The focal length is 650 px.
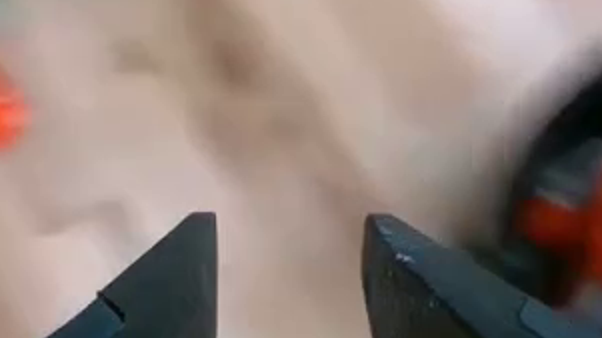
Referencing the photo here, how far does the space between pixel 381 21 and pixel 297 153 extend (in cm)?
7.7

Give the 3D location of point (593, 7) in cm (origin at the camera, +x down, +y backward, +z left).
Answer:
(-7.8, -32.3, -14.0)

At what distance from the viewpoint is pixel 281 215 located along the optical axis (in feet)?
1.019

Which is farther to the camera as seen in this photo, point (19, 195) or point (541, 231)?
point (19, 195)

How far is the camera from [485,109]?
31.7 centimetres

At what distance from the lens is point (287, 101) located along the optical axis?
315 mm

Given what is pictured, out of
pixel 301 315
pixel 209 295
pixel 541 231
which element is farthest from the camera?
pixel 301 315

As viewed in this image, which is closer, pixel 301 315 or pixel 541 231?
pixel 541 231

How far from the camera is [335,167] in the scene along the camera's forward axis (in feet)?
1.028

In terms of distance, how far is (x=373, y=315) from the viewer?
0.103 metres

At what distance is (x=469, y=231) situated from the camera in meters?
0.312

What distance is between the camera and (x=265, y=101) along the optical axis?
1.034 ft

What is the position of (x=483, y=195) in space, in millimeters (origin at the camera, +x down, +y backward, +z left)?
(12, -314, -84)

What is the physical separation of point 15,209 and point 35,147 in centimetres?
3.2

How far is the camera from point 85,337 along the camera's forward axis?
0.212 feet

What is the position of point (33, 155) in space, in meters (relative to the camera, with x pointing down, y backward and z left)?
(-0.007, -0.310, 0.132)

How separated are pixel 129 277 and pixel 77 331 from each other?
1.4 centimetres

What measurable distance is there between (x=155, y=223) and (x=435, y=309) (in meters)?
0.243

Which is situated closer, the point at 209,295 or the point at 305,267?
the point at 209,295

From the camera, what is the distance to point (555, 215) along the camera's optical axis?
0.924ft

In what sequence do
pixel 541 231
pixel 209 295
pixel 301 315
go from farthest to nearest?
1. pixel 301 315
2. pixel 541 231
3. pixel 209 295

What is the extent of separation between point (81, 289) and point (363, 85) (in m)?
0.167

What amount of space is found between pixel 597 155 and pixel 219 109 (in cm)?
17.2
